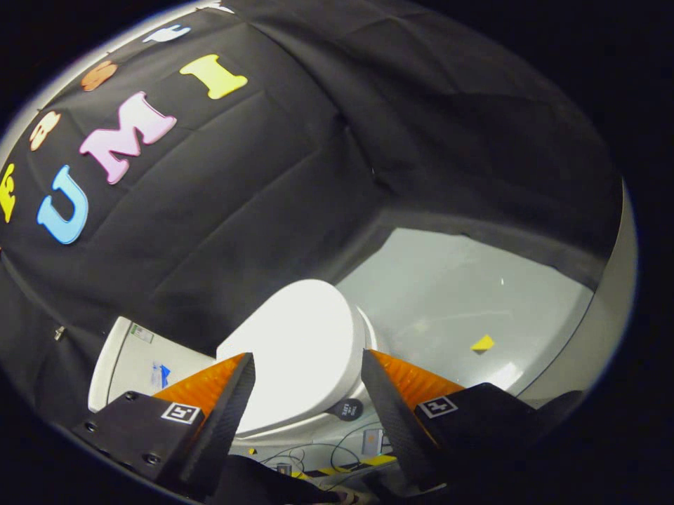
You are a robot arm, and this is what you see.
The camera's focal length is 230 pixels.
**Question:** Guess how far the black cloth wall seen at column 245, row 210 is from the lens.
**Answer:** 73.7cm

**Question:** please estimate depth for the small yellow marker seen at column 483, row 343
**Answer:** 45.3cm

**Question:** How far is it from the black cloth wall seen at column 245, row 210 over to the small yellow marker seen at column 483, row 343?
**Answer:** 86.1cm

